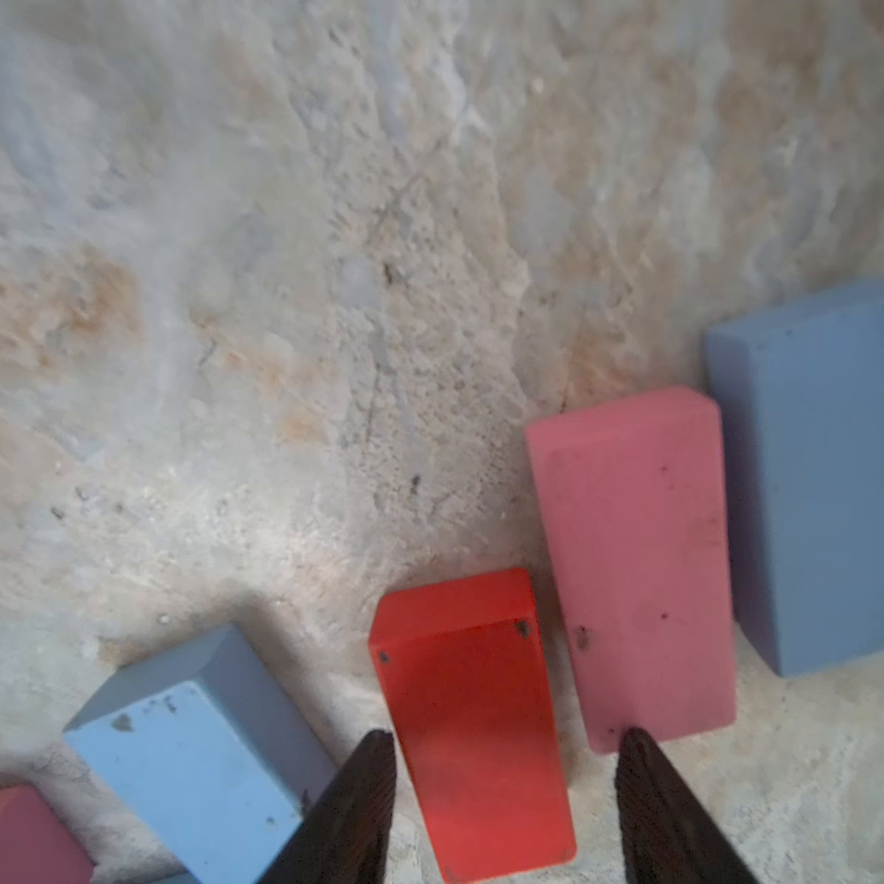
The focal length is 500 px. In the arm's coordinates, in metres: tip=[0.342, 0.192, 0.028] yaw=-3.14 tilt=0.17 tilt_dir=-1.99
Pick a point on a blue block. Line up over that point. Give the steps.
Blue block: pixel (190, 731)
Spot straight below the gripper: (503, 749)
Gap right in the image ≈ -0.057 m
Gap up in the image ≈ 0.006 m
Image right, in the arm's axes = (cos(yaw), sin(yaw)) = (cos(-3.14), sin(-3.14)) = (-1.000, -0.002)
Image up, in the arm's axes = (-sin(yaw), cos(yaw)) = (0.002, -1.000)
Move = gap right · image right + gap up · image up = -0.057 · (-1.000, -0.002) + 0.006 · (0.002, -1.000) = (0.057, -0.006) m
New position = tip + move = (0.342, 0.192) + (0.057, -0.006) = (0.399, 0.186) m
Length of the move = √(0.057² + (-0.006)²) = 0.057 m
Lined up before the move (within 0.02 m)? 0.057 ≥ 0.02, so no
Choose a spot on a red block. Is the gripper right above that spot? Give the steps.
Red block: pixel (455, 636)
Spot straight below the gripper: (503, 749)
Gap right in the image ≈ -0.009 m
Gap up in the image ≈ 0.027 m
Image right, in the arm's axes = (cos(yaw), sin(yaw)) = (cos(-3.14), sin(-3.14)) = (-1.000, -0.002)
Image up, in the arm's axes = (-sin(yaw), cos(yaw)) = (0.002, -1.000)
Move = gap right · image right + gap up · image up = -0.009 · (-1.000, -0.002) + 0.027 · (0.002, -1.000) = (0.009, -0.027) m
New position = tip + move = (0.342, 0.192) + (0.009, -0.027) = (0.351, 0.165) m
Length of the move = √(0.009² + (-0.027)²) = 0.028 m
Lined up (within 0.02 m)? 0.028 ≥ 0.02, so no
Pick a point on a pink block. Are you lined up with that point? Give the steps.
Pink block: pixel (627, 462)
Spot straight below the gripper: (503, 749)
Gap right in the image ≈ 0.018 m
Gap up in the image ≈ 0.055 m
Image right, in the arm's axes = (cos(yaw), sin(yaw)) = (cos(-3.14), sin(-3.14)) = (-1.000, -0.002)
Image up, in the arm's axes = (-sin(yaw), cos(yaw)) = (0.002, -1.000)
Move = gap right · image right + gap up · image up = 0.018 · (-1.000, -0.002) + 0.055 · (0.002, -1.000) = (-0.018, -0.055) m
New position = tip + move = (0.342, 0.192) + (-0.018, -0.055) = (0.324, 0.137) m
Length of the move = √((-0.018)² + (-0.055)²) = 0.058 m
Lined up (within 0.02 m)? 0.058 ≥ 0.02, so no
